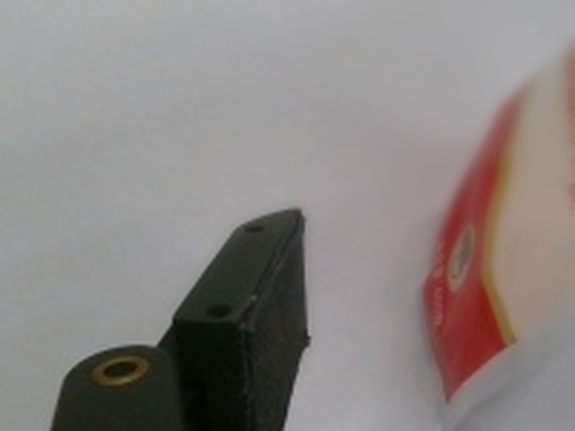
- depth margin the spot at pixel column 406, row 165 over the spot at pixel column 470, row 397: 0.094 m
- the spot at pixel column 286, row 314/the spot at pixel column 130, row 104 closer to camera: the spot at pixel column 286, row 314
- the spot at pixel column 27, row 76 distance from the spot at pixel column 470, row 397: 0.192 m
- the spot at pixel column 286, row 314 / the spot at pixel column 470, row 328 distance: 0.079 m
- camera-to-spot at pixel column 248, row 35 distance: 0.274 m
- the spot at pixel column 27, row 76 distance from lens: 0.246 m
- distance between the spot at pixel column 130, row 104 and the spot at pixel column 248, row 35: 0.061 m
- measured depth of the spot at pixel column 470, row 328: 0.156 m
